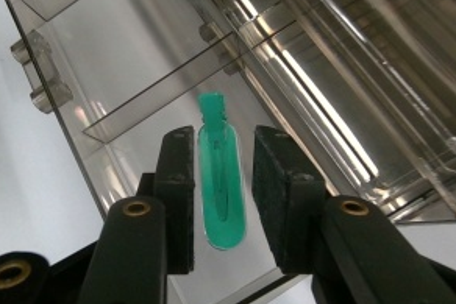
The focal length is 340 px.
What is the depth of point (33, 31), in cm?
13.8
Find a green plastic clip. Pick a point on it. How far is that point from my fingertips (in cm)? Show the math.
Where the fingertips would meet: at (224, 163), depth ≈ 11.2 cm
Green plastic clip: at (224, 219), depth ≈ 9.6 cm
Forward = object depth - fingertip depth = 9.6 - 11.2 = -1.6 cm
Right of the fingertips ≈ -0.1 cm
Down from the fingertips ≈ 1.5 cm
Distance = √(forward² + right² + down²) = √((-1.6)² + (-0.1)² + 1.5²) = 2.2 cm
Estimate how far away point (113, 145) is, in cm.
20.8
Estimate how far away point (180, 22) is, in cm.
22.6
